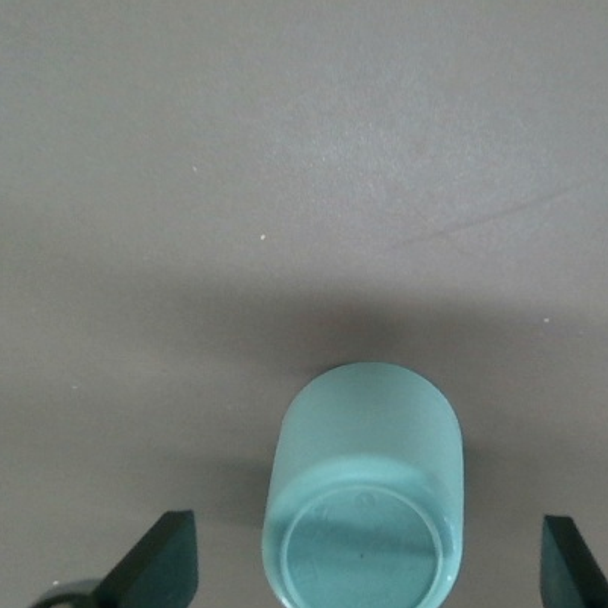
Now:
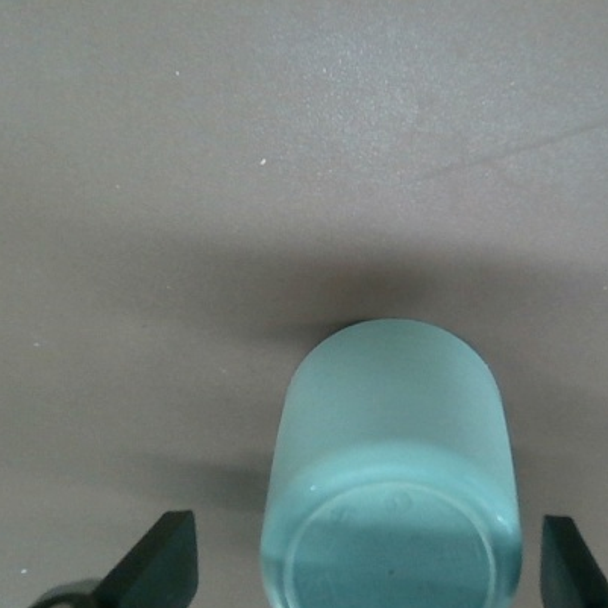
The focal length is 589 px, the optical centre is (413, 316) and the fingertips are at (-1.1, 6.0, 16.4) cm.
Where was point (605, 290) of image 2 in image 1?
[542, 336]
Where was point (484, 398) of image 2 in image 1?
[443, 424]
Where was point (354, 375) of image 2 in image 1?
[338, 406]
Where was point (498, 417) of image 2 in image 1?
[455, 440]
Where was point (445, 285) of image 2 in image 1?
[411, 334]
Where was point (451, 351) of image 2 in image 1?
[417, 387]
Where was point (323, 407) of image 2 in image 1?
[313, 429]
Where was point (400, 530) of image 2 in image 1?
[367, 523]
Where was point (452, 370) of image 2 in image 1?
[417, 403]
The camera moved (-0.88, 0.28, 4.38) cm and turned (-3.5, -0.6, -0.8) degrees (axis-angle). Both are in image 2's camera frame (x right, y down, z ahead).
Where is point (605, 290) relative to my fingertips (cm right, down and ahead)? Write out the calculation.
Match in image 1: (542, 336)
Lens distortion: small
With the camera's turn undone = (542, 336) rotated by (3.5, 0.6, 0.8) degrees = (548, 302)
Parallax in x = 548 - 605 = -57 px
Pixels from centre = 548 - 413 = 135 px
Depth = (focal length * move right - pixels from centre * move ahead) / parallax = (589 * (-0.88) - 135 * 4.38) / (-57) = (-518.32 - 591.3) / (-57) = -1109.62 / (-57) = 19.5 cm
Right of the camera = (x - centre x) * depth / focal length = (605 - 413) * 19.5 / 589 = 6.4 cm
Down from the camera = (y - centre y) * depth / focal length = (290 - 316) * 19.5 / 589 = -0.9 cm
From the fingertips = (right, down, depth) - fingertips = (6.4, -0.9, 19.5) - (-1.1, 6.0, 16.4) = (7.5, -6.9, 3.1) cm
Between the fingers? no
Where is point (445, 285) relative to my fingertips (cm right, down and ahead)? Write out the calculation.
Match in image 1: (411, 334)
Lens distortion: small
With the camera's turn undone = (411, 334) rotated by (3.5, 0.6, 0.8) degrees = (417, 298)
Parallax in x = 417 - 445 = -28 px
Pixels from centre = 417 - 413 = 4 px
Depth = (focal length * move right - pixels from centre * move ahead) / parallax = (589 * (-0.88) - 4 * 4.38) / (-28) = (-518.32 - 17.52) / (-28) = -535.84 / (-28) = 19.1 cm
Right of the camera = (x - centre x) * depth / focal length = (445 - 413) * 19.1 / 589 = 1.0 cm
Down from the camera = (y - centre y) * depth / focal length = (285 - 316) * 19.1 / 589 = -1.0 cm
From the fingertips = (right, down, depth) - fingertips = (1.0, -1.0, 19.1) - (-1.1, 6.0, 16.4) = (2.1, -7.0, 2.7) cm
Between the fingers? no
